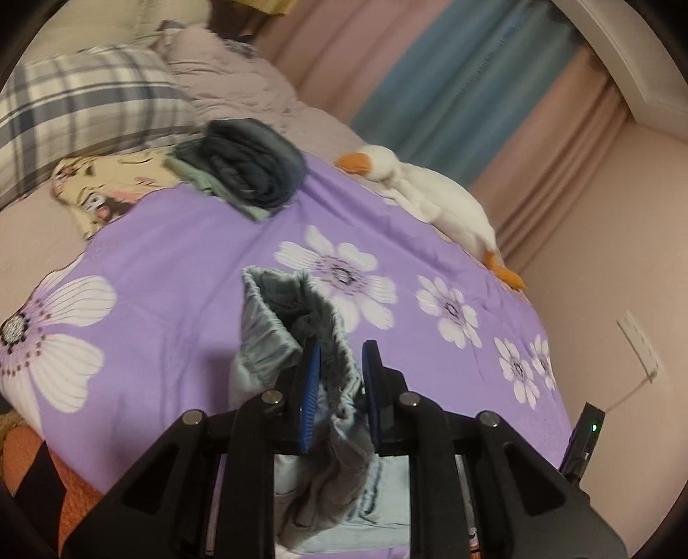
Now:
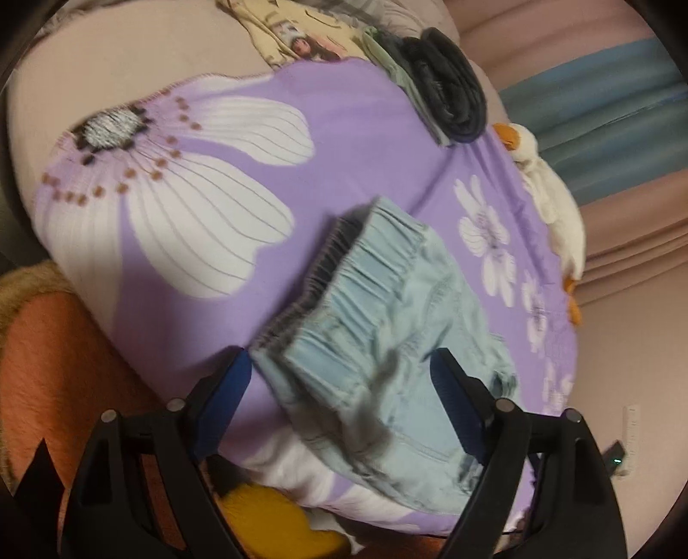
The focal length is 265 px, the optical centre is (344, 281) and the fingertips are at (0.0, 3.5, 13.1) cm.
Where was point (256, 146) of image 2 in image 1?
[78, 316]
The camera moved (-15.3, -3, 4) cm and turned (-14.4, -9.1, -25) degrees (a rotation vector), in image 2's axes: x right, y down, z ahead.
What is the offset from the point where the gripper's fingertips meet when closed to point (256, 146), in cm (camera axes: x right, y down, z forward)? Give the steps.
In image 1: (78, 316)
Lens distortion: too large to triangulate
Depth ~ 13.6 cm
Right of the camera ~ -5.2 cm
Down from the camera ~ -8.0 cm
Offset = (right, down, depth) - fingertips = (-5.2, -8.0, 13.6) - (0.0, 3.5, 13.1) = (-5.2, -11.5, 0.5) cm
Is that point where the fingertips would close? no
